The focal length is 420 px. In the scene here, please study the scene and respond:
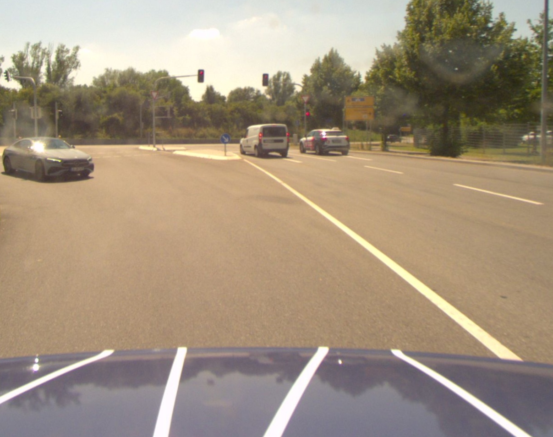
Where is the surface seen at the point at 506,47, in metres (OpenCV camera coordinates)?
(10.82, -8.42, 22.04)

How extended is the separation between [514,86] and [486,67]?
10.5ft

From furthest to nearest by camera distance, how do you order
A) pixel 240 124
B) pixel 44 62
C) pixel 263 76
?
pixel 240 124 > pixel 44 62 > pixel 263 76

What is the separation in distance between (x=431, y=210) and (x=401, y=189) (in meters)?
2.80

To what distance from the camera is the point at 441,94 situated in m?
23.8

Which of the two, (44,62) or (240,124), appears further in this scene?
(240,124)

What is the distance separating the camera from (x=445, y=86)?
73.2ft

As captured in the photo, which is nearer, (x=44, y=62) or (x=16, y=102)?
(x=16, y=102)

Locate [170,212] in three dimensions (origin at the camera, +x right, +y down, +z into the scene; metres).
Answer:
(-2.32, -0.11, 8.87)

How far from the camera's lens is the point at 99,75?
219 feet

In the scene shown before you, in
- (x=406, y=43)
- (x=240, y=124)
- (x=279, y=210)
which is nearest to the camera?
(x=279, y=210)

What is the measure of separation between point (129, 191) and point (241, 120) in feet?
214

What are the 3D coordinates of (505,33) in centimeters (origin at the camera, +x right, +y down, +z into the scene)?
(1077, -909, 2181)

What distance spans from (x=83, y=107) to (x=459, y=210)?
52701 millimetres

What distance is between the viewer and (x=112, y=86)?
5736 cm

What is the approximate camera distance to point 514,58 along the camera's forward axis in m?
21.7

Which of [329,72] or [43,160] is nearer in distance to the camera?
[43,160]

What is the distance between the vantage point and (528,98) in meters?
30.9

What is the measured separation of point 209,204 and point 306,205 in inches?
84.3

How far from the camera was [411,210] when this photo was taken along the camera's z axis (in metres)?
8.88

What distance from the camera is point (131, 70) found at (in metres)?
67.8

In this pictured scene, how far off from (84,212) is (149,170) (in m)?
8.50

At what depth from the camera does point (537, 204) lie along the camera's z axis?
31.0 feet
